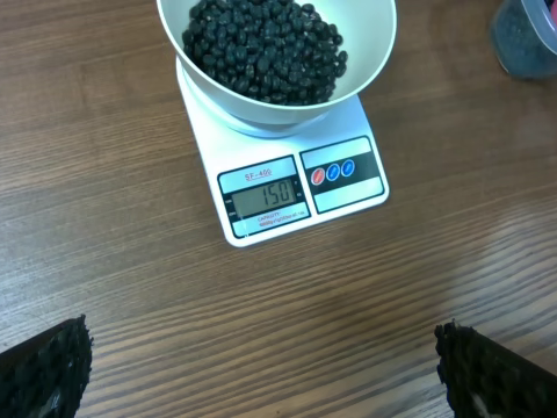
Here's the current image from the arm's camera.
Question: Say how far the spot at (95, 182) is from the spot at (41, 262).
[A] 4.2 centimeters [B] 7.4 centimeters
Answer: B

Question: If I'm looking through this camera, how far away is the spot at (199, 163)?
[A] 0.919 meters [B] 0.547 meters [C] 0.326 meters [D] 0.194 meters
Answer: C

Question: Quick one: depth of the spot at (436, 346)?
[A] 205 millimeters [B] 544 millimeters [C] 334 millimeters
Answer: C

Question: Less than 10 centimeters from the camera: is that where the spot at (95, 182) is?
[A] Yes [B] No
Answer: B

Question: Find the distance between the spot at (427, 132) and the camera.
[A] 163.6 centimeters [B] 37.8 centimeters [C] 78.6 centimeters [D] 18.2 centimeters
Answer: B

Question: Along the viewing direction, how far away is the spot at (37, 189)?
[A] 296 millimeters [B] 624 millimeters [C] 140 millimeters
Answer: A

